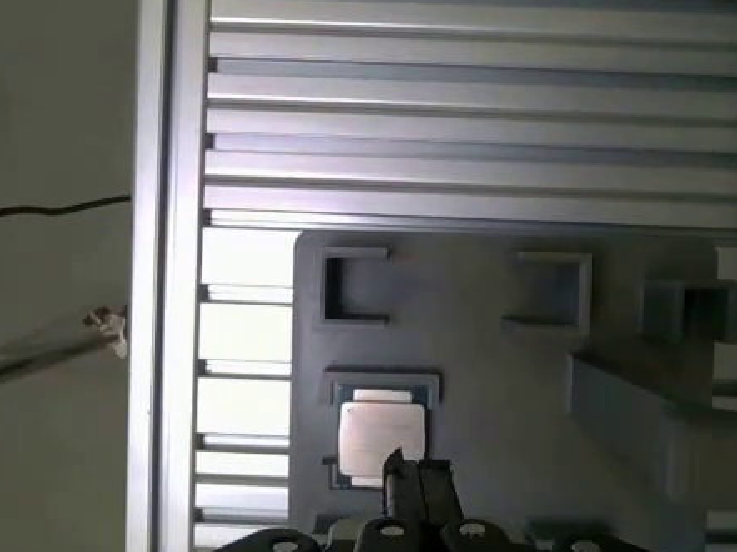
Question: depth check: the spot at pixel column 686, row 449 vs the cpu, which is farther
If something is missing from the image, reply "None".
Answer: The cpu.

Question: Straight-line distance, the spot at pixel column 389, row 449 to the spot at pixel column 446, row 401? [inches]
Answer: 1.5 inches.

